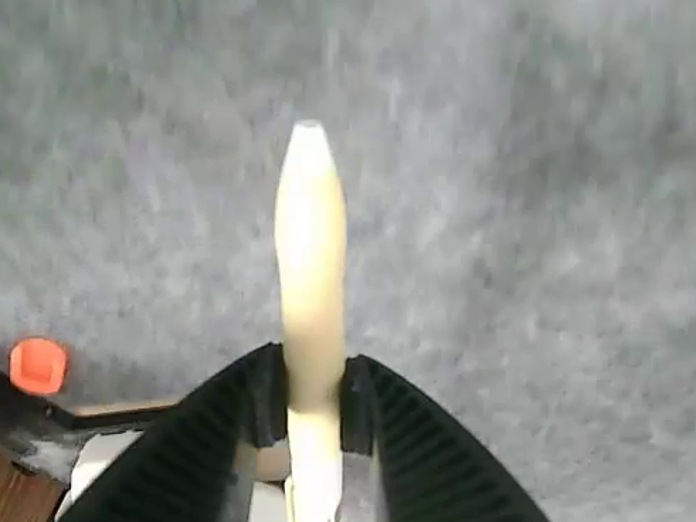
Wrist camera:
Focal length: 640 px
distance from camera to the cream-coloured stick-like pen at (308, 224)?
11 cm.
Estimate depth: the surface at (472, 495).
9 cm.
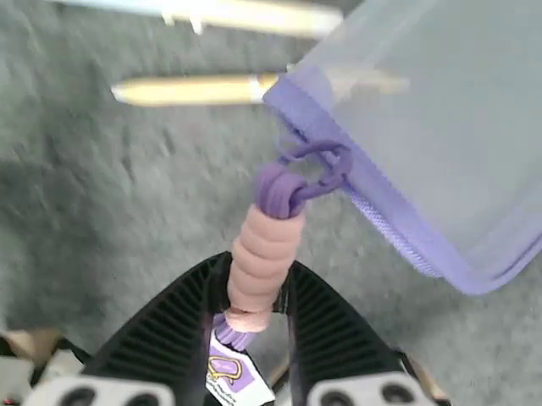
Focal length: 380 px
distance from camera to the pouch at (440, 144)?
20 cm.
Estimate depth: the surface at (124, 116).
21 cm.
